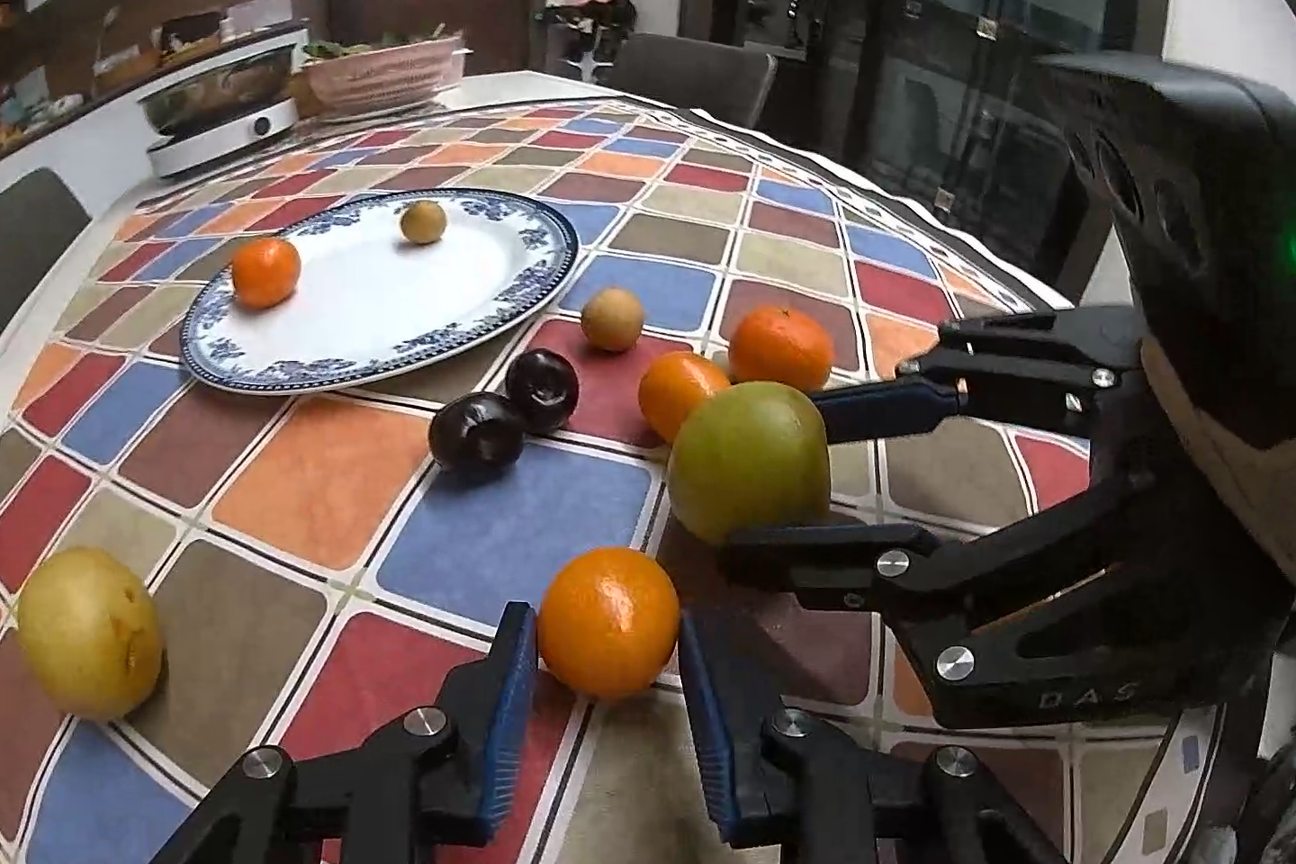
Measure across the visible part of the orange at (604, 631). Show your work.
True size ≈ 3.4 cm
Edges: (580, 693), (637, 550)
Size in pixels = √((637 − 580)² + (693 − 550)²) = 154 px
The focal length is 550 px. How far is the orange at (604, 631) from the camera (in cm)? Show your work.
Distance from the camera = focal length × true size ÷ size in pixels = 550 × 3.4 ÷ 154 = 12.1 cm
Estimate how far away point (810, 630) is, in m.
0.143
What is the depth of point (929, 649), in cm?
8.5
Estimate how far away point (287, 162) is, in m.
0.482
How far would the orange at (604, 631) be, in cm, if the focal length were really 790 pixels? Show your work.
Distance from the camera = focal length × true size ÷ size in pixels = 790 × 3.4 ÷ 154 = 17.4 cm
